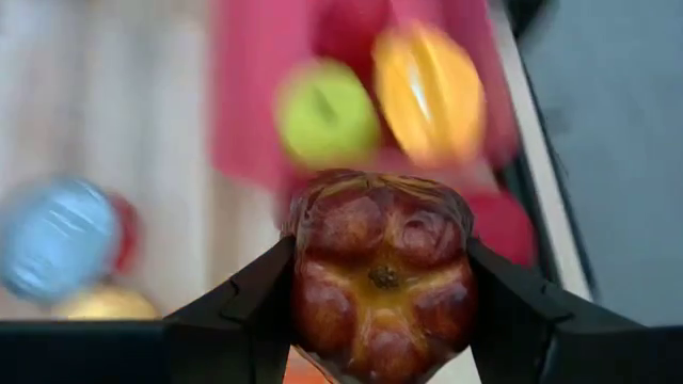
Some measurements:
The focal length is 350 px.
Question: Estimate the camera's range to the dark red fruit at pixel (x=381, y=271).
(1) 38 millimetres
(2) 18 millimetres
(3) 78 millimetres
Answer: 3

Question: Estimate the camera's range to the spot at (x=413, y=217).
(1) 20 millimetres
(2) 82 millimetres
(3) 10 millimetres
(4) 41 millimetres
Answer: 2

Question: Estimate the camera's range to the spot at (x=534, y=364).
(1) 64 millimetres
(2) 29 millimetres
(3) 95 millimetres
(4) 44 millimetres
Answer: 1

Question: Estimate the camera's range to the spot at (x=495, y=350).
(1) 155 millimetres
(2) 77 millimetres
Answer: 2

